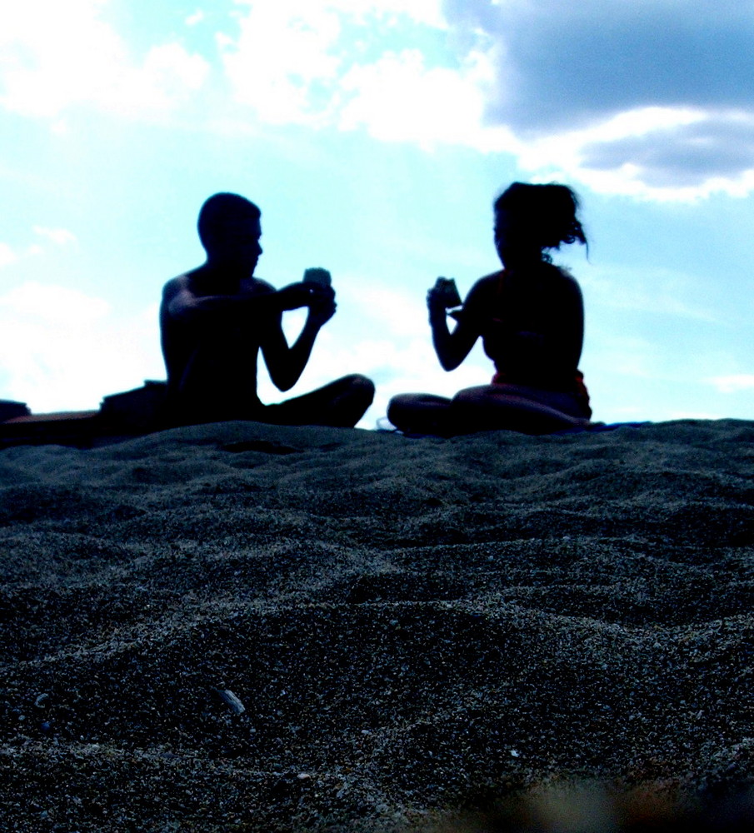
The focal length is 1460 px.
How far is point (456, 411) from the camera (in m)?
4.920
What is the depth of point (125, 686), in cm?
255.1
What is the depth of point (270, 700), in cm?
254.6
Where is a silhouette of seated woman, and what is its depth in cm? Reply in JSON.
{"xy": [512, 327], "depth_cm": 501.2}
